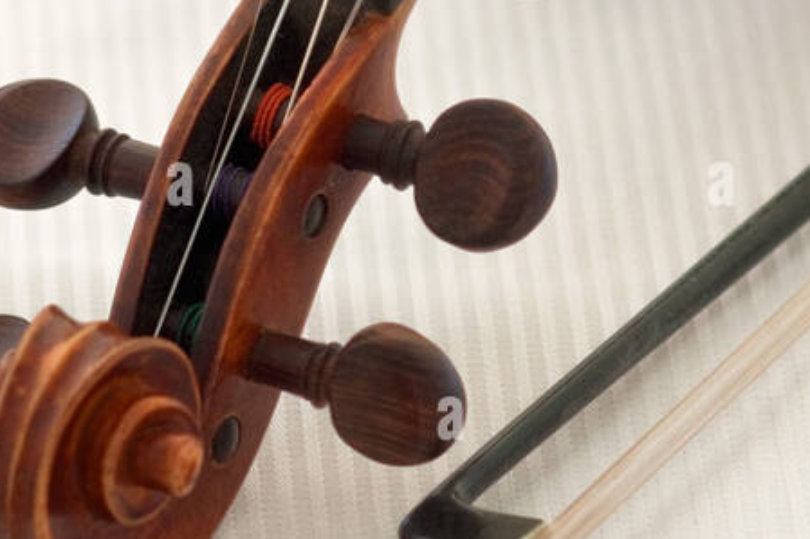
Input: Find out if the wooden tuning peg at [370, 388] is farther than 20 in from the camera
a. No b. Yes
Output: b
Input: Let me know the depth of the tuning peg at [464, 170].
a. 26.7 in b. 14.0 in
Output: a
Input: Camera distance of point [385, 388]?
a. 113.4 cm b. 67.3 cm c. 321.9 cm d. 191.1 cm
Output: b
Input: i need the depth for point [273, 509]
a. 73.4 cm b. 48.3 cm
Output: a
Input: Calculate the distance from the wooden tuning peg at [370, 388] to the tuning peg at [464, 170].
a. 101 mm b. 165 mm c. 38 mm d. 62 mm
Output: c
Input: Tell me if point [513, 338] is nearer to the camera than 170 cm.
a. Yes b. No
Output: a
